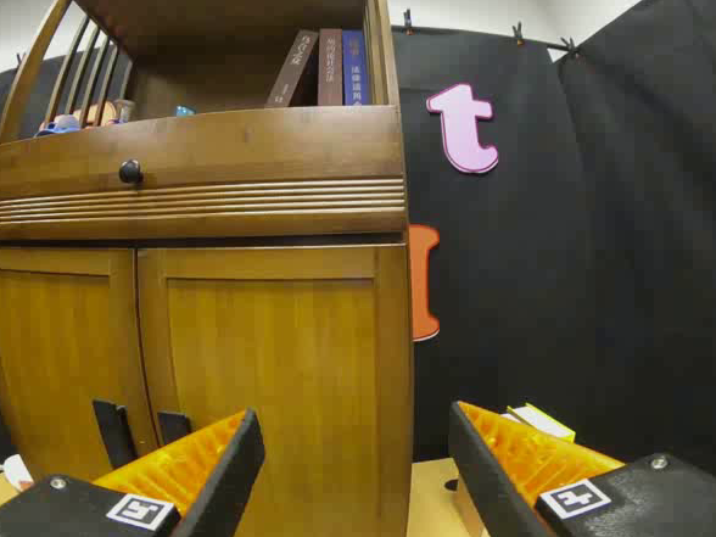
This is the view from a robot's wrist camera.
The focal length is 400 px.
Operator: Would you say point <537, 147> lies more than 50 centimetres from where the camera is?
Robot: Yes
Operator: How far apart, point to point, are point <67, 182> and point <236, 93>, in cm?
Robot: About 54.9 centimetres
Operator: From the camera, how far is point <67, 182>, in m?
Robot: About 0.354 metres
